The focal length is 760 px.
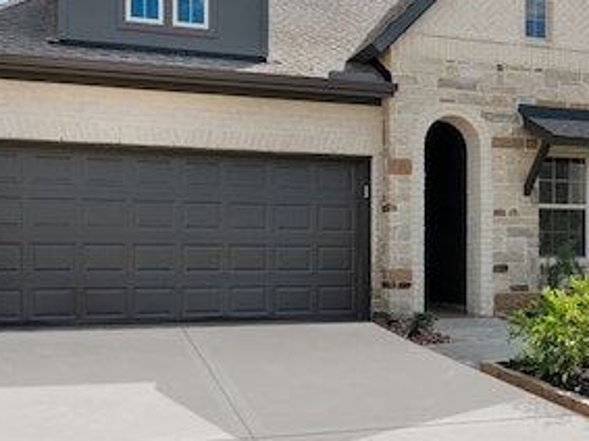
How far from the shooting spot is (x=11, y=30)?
10.8 metres

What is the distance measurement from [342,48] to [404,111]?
1812mm

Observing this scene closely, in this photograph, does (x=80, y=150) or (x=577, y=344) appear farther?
(x=80, y=150)

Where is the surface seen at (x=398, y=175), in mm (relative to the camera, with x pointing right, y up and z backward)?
(1538, 660, -11014)

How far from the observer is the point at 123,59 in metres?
10.3

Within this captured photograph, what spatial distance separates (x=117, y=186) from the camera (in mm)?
10518

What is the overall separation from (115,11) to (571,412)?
26.4 feet

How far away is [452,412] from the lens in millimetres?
6128

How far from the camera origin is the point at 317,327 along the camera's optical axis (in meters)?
10.5

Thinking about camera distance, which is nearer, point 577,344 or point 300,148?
point 577,344

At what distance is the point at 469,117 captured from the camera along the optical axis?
11.2 metres

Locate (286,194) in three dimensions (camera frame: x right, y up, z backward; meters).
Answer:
(-0.10, 0.38, -10.97)

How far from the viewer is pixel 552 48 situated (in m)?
11.6

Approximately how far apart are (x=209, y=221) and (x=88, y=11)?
11.0 ft

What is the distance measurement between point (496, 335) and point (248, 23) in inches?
224

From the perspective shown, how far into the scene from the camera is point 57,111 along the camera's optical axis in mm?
10213

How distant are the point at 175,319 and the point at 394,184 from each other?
3.61 m

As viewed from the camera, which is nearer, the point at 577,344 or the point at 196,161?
the point at 577,344

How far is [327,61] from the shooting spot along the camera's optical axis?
1139 cm

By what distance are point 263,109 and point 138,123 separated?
1707mm

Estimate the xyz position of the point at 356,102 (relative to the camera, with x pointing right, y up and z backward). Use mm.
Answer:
(927, 1728, -11017)
